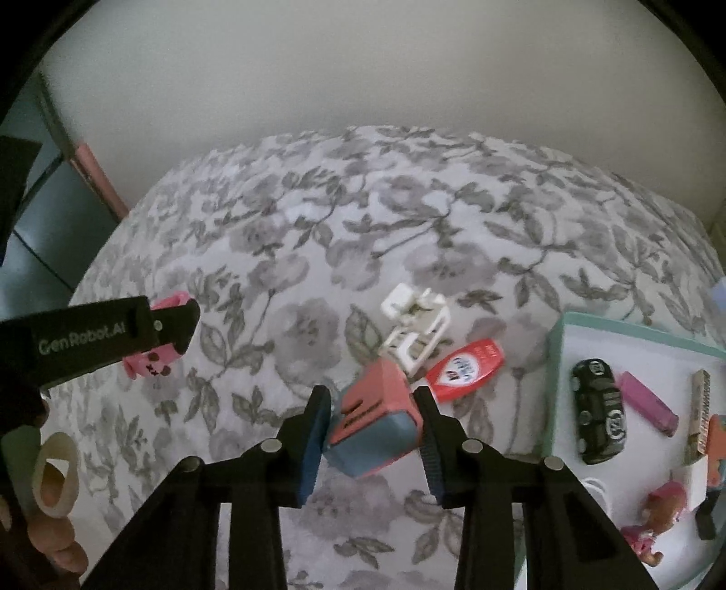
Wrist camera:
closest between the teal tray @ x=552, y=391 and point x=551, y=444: point x=551, y=444
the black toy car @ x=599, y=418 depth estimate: 12.0 cm
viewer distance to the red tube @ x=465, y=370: 16.3 cm
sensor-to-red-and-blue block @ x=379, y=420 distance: 8.4 cm
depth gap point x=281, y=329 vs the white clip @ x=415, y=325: 6.4 cm
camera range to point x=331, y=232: 27.0 cm
